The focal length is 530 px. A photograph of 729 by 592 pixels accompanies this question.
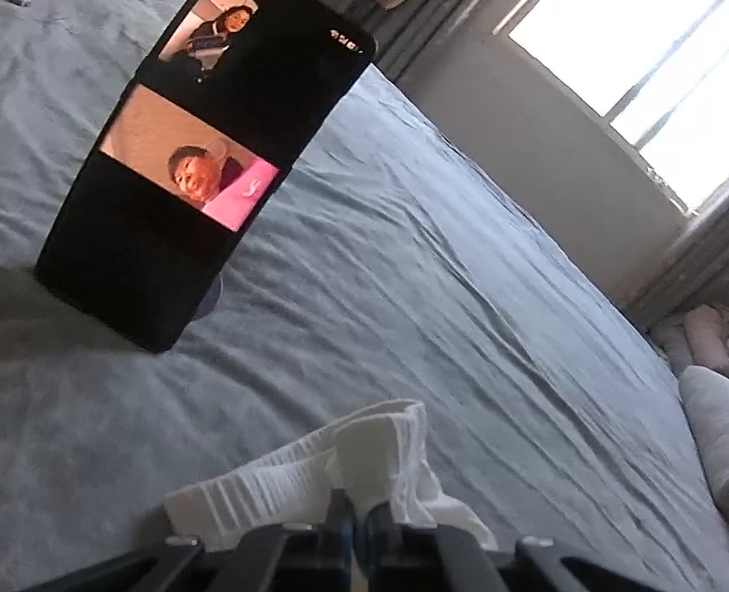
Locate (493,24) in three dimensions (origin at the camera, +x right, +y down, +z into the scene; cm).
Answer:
(63.4, -136.9, 235.5)

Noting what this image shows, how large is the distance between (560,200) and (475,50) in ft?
2.780

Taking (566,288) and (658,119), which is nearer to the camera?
(566,288)

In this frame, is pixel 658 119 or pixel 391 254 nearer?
pixel 391 254

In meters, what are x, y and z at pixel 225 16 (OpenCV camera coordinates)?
(-0.053, -0.112, 0.185)

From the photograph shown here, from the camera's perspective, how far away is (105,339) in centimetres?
20.6

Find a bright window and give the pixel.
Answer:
[669,50]

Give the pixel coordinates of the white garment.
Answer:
[354,464]

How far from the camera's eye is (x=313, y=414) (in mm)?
249

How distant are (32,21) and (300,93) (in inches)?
14.77

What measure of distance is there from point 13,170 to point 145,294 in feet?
0.378

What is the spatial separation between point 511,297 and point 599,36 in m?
2.334

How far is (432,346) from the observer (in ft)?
1.331

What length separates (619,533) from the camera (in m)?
0.396

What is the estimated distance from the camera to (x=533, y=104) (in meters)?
2.393

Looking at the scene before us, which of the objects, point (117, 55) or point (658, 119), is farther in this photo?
point (658, 119)

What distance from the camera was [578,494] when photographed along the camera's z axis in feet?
1.281

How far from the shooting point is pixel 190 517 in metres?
0.148

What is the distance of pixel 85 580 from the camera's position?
6.8 centimetres

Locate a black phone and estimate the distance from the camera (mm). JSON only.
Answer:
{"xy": [205, 157], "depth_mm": 204}
